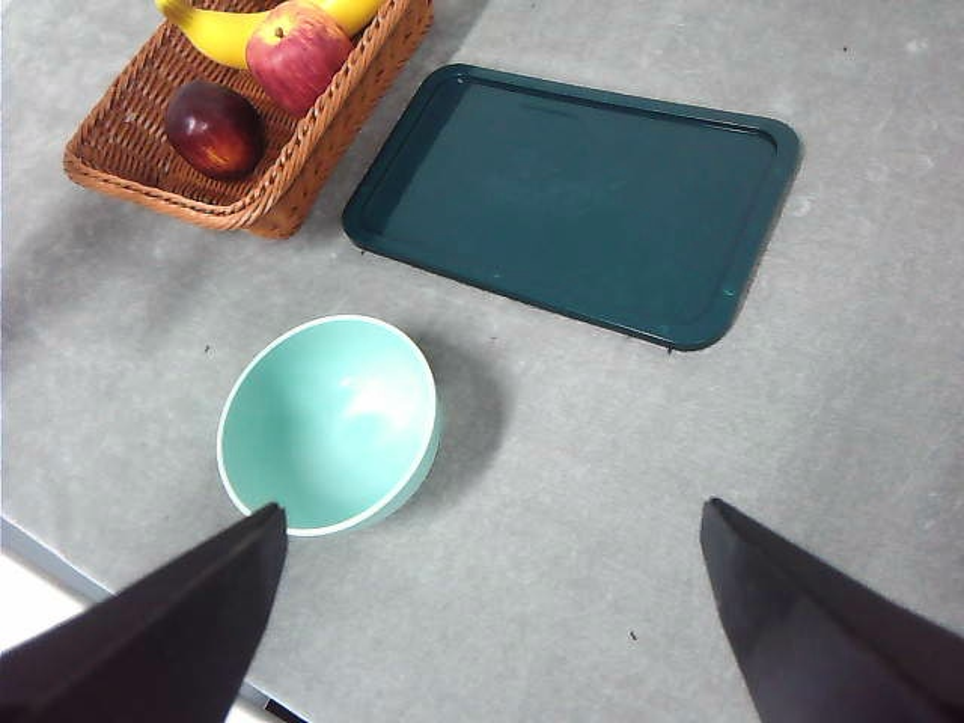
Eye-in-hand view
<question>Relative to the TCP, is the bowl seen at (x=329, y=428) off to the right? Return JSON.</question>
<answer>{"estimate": false}</answer>
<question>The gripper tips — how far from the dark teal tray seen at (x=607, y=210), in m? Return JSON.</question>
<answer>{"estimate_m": 0.334}</answer>
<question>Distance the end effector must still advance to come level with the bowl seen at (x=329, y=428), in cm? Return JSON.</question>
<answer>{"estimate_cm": 25.6}</answer>
